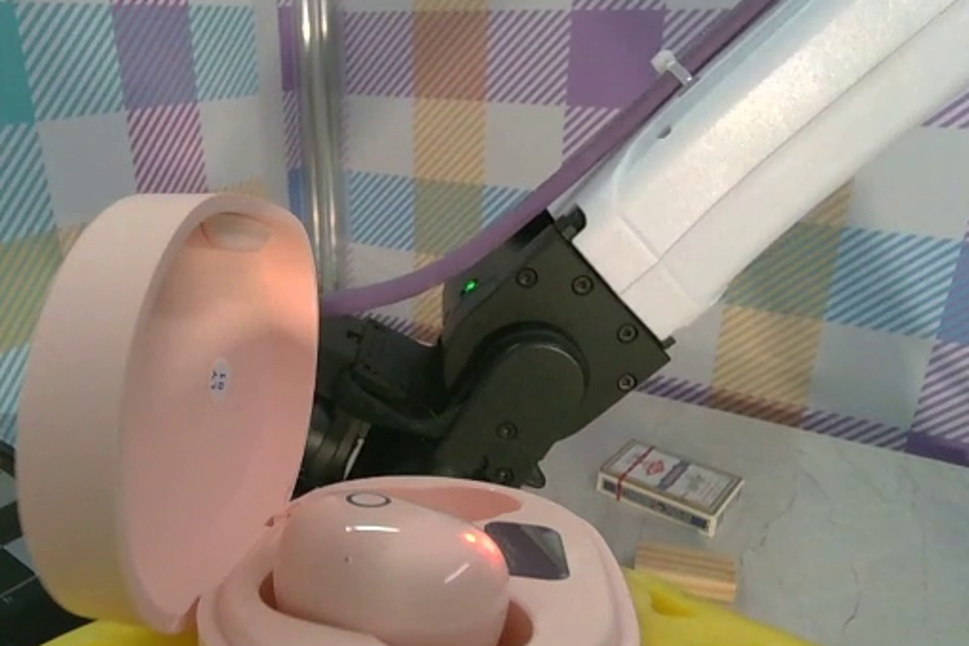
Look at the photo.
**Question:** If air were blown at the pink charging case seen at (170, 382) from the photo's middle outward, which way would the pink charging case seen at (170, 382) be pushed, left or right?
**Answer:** Left.

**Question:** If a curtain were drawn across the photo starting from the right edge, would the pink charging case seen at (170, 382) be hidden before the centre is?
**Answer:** No.

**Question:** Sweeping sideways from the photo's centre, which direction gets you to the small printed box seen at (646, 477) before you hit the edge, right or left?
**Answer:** Right.

